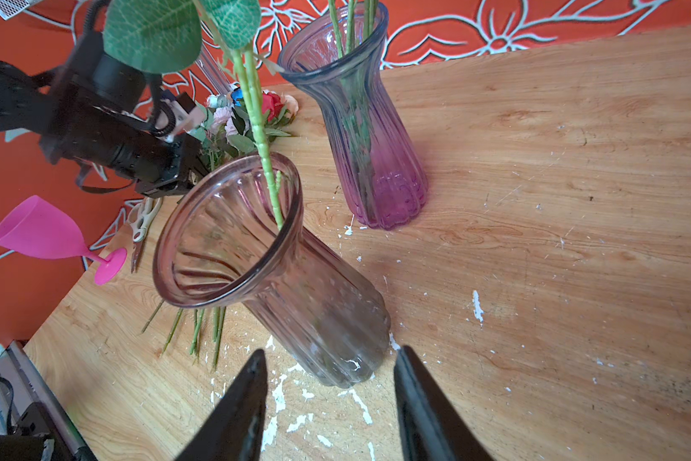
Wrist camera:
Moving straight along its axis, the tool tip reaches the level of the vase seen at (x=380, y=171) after 0.229 meters.
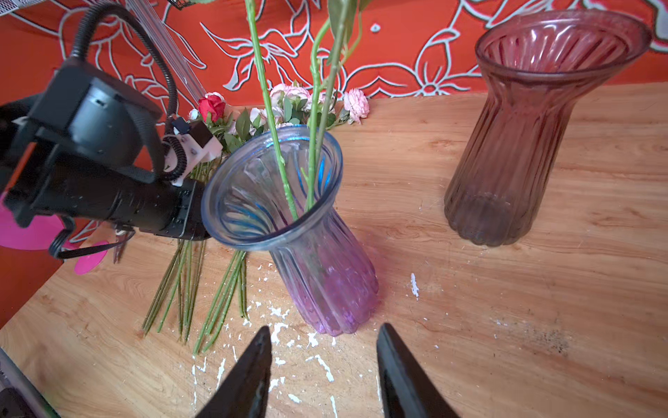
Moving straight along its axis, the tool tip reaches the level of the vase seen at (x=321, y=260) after 0.086 meters.
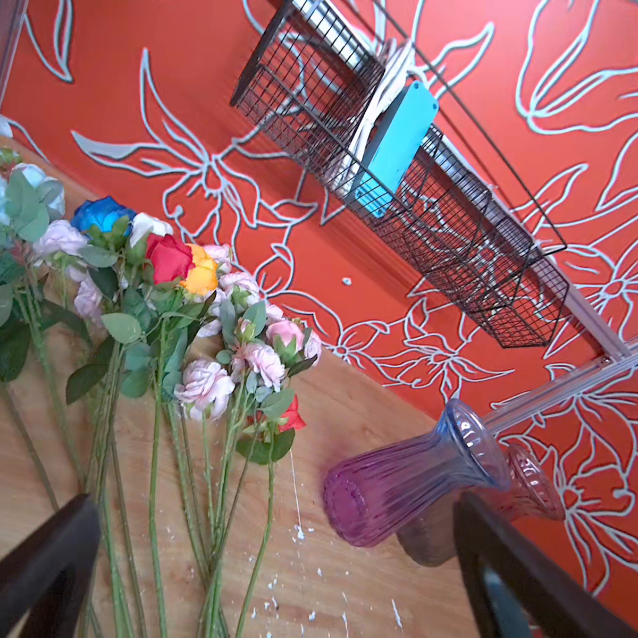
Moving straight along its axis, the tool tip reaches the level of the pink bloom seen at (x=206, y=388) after 0.268 meters.
